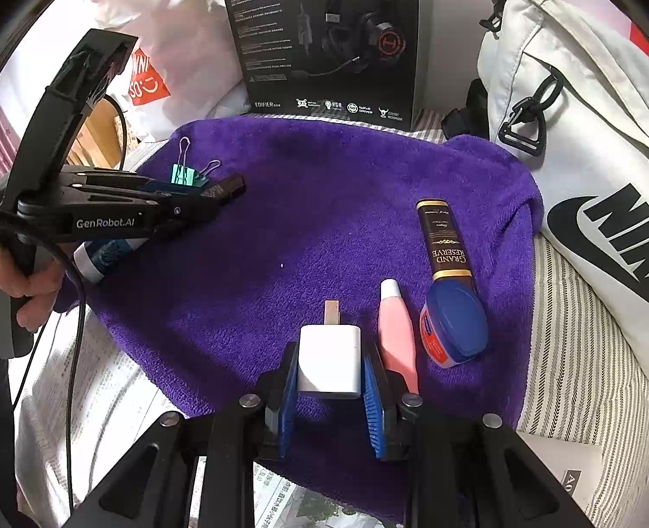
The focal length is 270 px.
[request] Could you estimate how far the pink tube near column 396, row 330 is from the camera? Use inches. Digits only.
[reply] 4.6
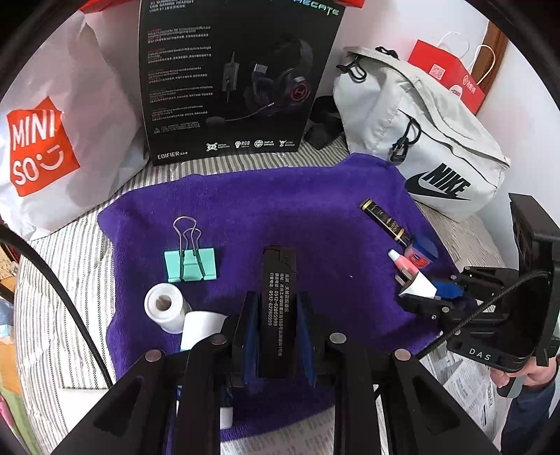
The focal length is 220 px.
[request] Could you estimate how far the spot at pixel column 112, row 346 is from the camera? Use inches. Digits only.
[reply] 3.9
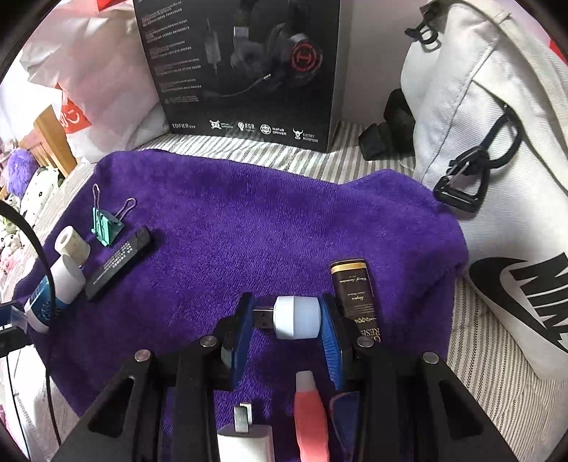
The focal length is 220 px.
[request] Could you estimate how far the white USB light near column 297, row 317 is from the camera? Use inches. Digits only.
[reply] 4.0
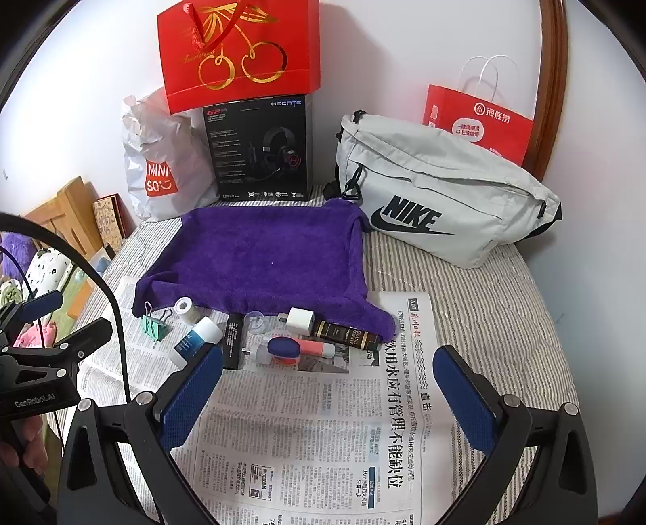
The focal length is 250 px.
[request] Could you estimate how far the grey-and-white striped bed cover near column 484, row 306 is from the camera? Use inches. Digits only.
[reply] 13.1
